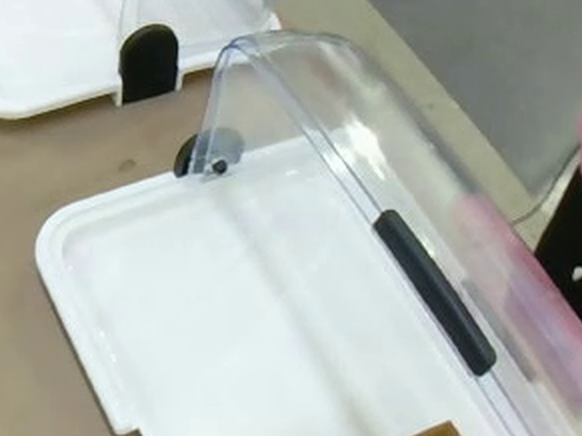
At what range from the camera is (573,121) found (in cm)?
230.2

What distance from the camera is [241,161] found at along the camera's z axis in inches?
23.28

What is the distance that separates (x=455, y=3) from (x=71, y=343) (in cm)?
233.3

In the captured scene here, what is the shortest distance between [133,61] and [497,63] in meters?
2.00

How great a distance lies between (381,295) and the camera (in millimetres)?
568

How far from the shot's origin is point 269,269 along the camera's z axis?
1.825ft

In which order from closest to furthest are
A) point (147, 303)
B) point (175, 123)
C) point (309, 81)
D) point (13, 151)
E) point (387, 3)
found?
point (309, 81)
point (147, 303)
point (13, 151)
point (175, 123)
point (387, 3)

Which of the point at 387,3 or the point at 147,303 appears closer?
the point at 147,303

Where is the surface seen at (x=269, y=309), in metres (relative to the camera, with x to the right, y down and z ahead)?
(-0.016, 0.068, 0.536)

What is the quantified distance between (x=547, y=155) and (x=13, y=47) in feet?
6.10

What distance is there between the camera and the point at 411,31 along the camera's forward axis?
234.6 cm

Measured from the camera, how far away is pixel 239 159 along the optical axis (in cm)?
56.9

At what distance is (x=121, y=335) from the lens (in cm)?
49.4

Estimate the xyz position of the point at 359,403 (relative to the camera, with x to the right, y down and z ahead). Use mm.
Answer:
(50, 132, 508)

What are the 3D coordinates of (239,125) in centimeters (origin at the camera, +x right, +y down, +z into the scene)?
(-3.8, -7.0, 53.7)

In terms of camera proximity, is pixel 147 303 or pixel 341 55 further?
pixel 147 303

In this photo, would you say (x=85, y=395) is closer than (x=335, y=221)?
Yes

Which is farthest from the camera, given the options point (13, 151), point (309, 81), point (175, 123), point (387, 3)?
point (387, 3)

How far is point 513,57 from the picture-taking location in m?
2.42

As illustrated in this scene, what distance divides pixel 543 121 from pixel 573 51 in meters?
0.51

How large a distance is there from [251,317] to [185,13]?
280 millimetres

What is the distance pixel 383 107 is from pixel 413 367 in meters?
0.20

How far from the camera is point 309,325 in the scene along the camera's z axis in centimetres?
53.6
